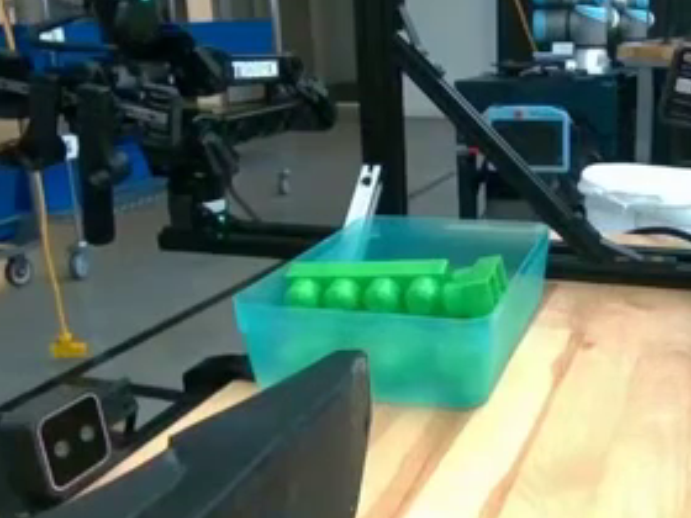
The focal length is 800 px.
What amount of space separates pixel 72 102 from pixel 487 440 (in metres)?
0.620

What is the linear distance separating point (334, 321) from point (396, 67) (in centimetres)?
33.5

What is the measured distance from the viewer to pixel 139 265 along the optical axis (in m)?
3.842

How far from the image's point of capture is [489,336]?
1.671 ft

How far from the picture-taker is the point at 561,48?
2696 mm

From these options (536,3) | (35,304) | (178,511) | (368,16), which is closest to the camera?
(178,511)

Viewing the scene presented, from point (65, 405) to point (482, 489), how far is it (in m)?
0.232

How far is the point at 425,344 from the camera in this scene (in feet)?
1.706

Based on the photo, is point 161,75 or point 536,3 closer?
point 161,75

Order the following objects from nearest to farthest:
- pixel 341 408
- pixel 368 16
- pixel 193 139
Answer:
1. pixel 341 408
2. pixel 368 16
3. pixel 193 139

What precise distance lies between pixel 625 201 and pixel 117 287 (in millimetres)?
2192

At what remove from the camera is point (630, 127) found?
2.642m

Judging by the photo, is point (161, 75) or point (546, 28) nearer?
point (161, 75)

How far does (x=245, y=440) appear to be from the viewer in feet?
0.263

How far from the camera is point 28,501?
0.460 meters

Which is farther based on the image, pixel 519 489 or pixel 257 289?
pixel 257 289

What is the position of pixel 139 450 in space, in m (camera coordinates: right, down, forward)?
(-0.120, 0.115, 0.518)

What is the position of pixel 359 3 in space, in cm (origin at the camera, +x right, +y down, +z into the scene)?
(1.5, -24.3, 77.1)

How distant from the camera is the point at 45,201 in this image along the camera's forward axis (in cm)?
346.1

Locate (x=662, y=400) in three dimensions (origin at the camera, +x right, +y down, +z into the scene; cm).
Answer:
(21.1, 9.6, 50.8)

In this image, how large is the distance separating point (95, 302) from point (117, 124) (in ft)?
8.521

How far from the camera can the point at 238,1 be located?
4452mm

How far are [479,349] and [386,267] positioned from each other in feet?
0.422
